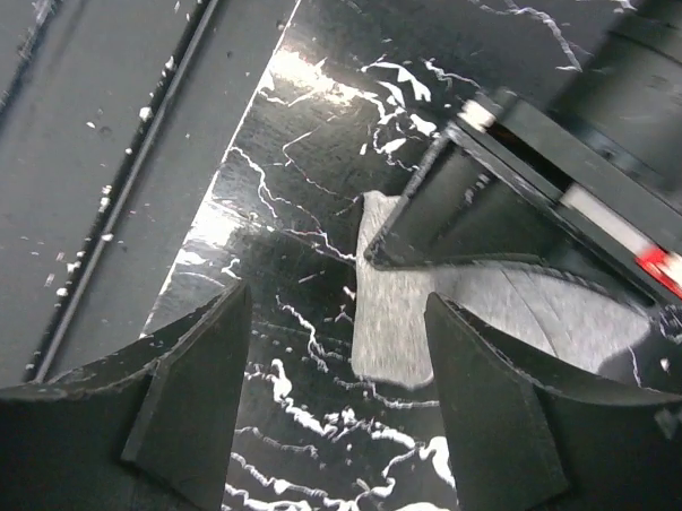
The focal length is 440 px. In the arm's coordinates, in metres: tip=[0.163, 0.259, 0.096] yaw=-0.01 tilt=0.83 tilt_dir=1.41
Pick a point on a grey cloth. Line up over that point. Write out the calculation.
Grey cloth: at (557, 315)
Going straight down, the gripper lands at: (309, 272)
Gap right in the image ≈ 0.139 m
Gap up in the image ≈ -0.028 m
Image right, in the arm's axes = (cos(yaw), sin(yaw)) = (cos(-0.01), sin(-0.01)) = (1.000, -0.010)
Image up, in the arm's axes = (-sin(yaw), cos(yaw)) = (0.010, 1.000)
Move = gap right · image right + gap up · image up = 0.139 · (1.000, -0.010) + (-0.028) · (0.010, 1.000) = (0.139, -0.029) m
New position = tip + move = (0.163, 0.259) + (0.139, -0.029) = (0.302, 0.230) m
Length of the move = √(0.139² + (-0.029)²) = 0.142 m
Lined up already (within 0.02 m)? 0.142 ≥ 0.02, so no
